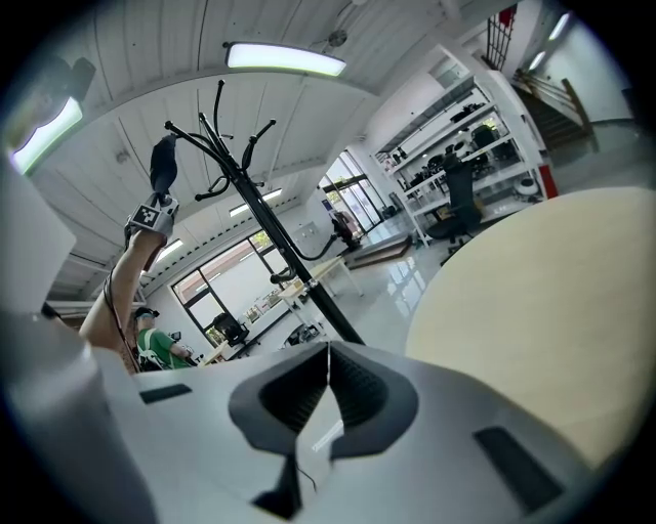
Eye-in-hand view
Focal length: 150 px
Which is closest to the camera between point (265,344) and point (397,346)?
Point (397,346)

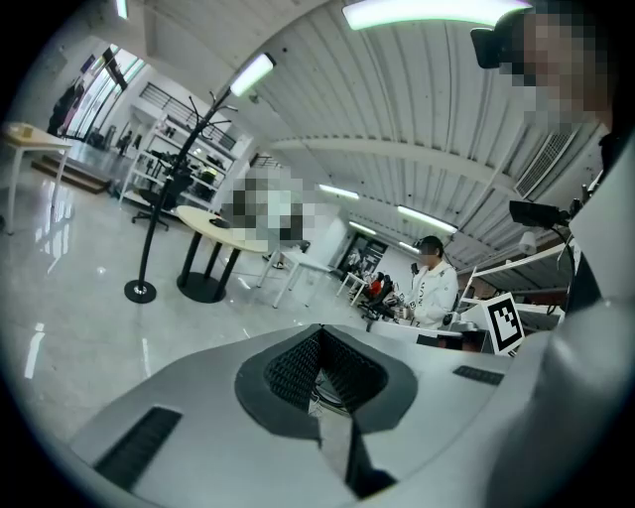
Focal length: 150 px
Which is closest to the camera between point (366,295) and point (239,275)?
Point (239,275)

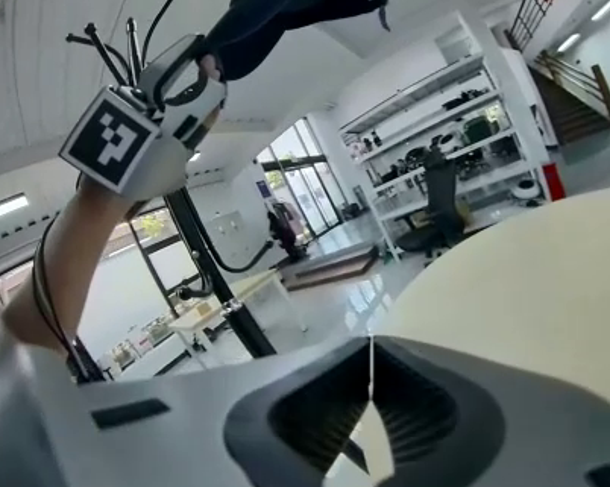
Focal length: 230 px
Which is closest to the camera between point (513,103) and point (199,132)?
Point (199,132)

